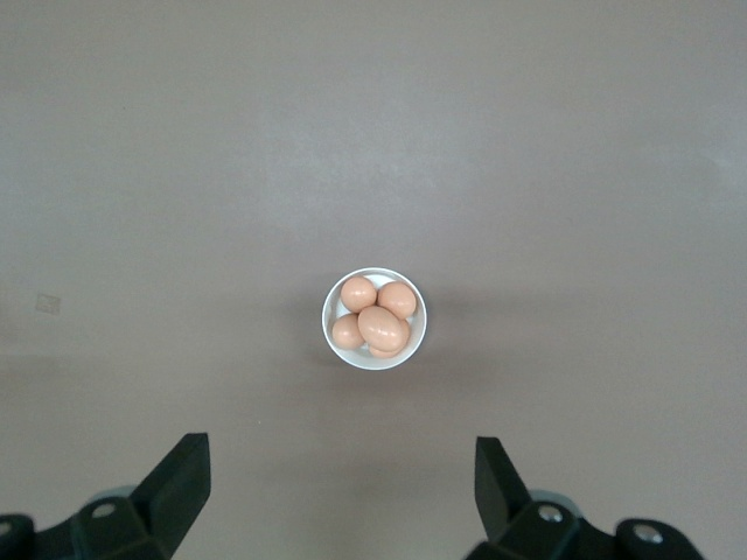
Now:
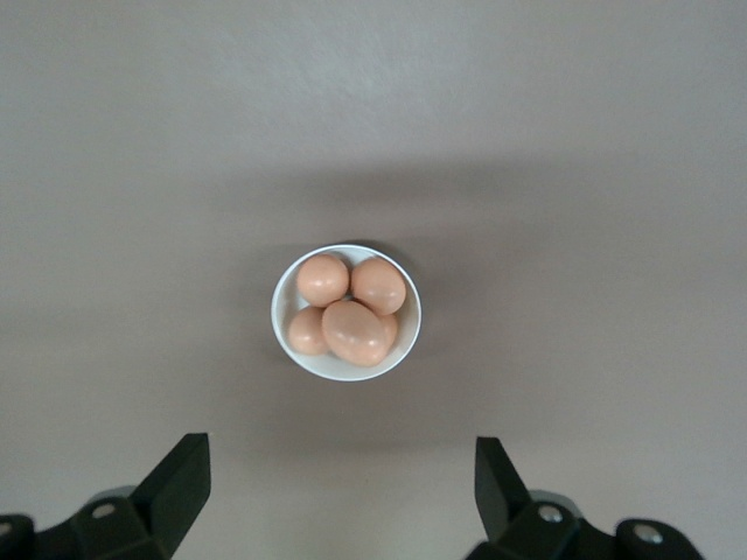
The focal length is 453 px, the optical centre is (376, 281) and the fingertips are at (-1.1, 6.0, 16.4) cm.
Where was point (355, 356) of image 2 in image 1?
[380, 346]
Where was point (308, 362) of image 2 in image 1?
[344, 354]
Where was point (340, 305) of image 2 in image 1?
[371, 308]
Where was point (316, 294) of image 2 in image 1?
[355, 301]
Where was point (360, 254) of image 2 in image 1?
[385, 277]
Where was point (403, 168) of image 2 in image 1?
[416, 222]
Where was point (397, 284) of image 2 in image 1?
[410, 296]
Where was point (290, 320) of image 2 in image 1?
[333, 323]
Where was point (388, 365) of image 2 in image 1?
[401, 358]
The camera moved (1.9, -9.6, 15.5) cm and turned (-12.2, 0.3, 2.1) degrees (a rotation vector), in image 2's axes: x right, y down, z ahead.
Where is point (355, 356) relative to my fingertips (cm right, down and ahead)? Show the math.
Same point in image 1: (380, 346)
Lens distortion: small
Without the rotation = (380, 346) rotated by (12.2, -0.3, -2.1) degrees = (378, 249)
Shift in y = 249 - 356 = -107 px
Pixels from centre = 249 - 281 = -32 px
Depth = (focal length · move down - pixels from centre · move ahead) / shift = (453 · (-9.6) - (-32) · 15.5) / (-107) = (-4348.8 - (-496)) / (-107) = -3852.8 / (-107) = 36.0 cm
Right of the camera = (x - centre x) · depth / focal length = (355 - 376) · 36.0 / 453 = -1.7 cm
Down from the camera = (y - centre y) · depth / focal length = (356 - 281) · 36.0 / 453 = 6.0 cm
Offset = (right, down, depth) - fingertips = (-1.7, 6.0, 36.0) - (-1.1, 6.0, 16.4) = (-0.6, 0.0, 19.6) cm
Between the fingers? no
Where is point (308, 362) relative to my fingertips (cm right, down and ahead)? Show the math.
Same point in image 1: (344, 354)
Lens distortion: small
Without the rotation = (344, 354) rotated by (12.2, -0.3, -2.1) degrees = (343, 258)
Shift in y = 258 - 362 = -104 px
Pixels from centre = 258 - 281 = -23 px
Depth = (focal length · move down - pixels from centre · move ahead) / shift = (453 · (-9.6) - (-23) · 15.5) / (-104) = (-4348.8 - (-356.5)) / (-104) = -3992.3 / (-104) = 38.4 cm
Right of the camera = (x - centre x) · depth / focal length = (308 - 376) · 38.4 / 453 = -5.8 cm
Down from the camera = (y - centre y) · depth / focal length = (362 - 281) · 38.4 / 453 = 6.9 cm
Offset = (right, down, depth) - fingertips = (-5.8, 6.9, 38.4) - (-1.1, 6.0, 16.4) = (-4.7, 0.9, 22.0) cm
Between the fingers? no
